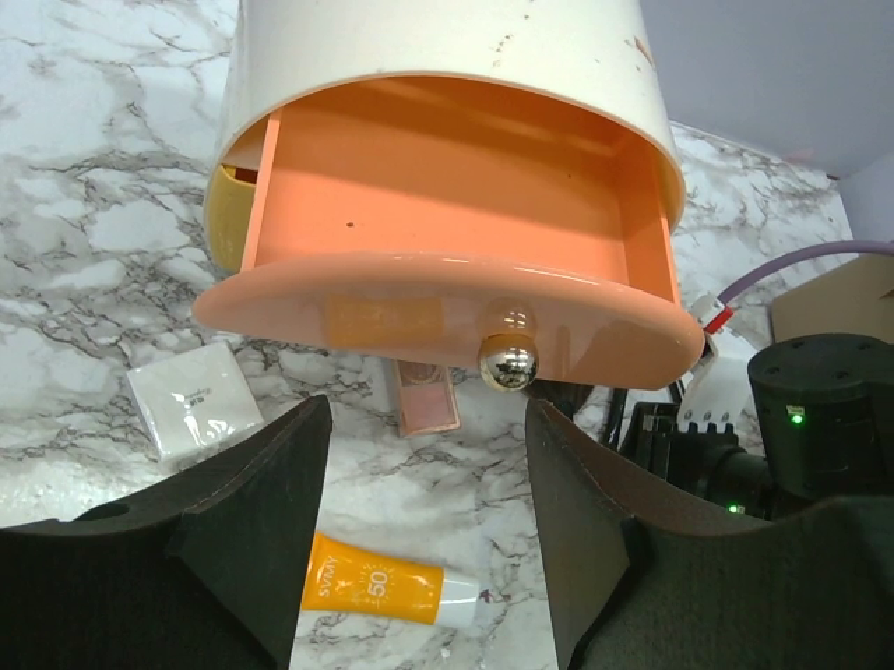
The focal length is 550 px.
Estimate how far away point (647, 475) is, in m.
0.09
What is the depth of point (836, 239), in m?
0.72
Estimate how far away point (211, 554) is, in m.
0.07
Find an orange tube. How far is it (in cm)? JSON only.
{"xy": [375, 586], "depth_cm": 34.1}
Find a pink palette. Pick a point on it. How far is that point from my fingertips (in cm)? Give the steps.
Where the fingertips would meet: at (426, 411), depth ≈ 14.9 cm
Pink palette: at (428, 395), depth ≈ 40.8 cm
Forward = object depth − fingertip depth = 40.8 − 14.9 = 25.9 cm
Right of the fingertips ≈ -1.1 cm
Down from the fingertips ≈ 2.1 cm
Straight-line distance = √(forward² + right² + down²) = √(25.9² + (-1.1)² + 2.1²) = 26.0 cm
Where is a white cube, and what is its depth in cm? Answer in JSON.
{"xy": [196, 401], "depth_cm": 30.4}
